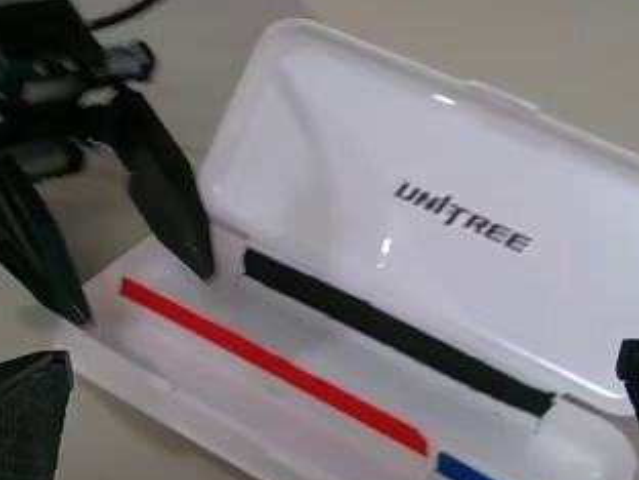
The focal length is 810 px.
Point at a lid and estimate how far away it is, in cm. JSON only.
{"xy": [506, 232], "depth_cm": 29.5}
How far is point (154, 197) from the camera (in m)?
0.288
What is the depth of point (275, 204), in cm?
32.2
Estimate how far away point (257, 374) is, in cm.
29.1
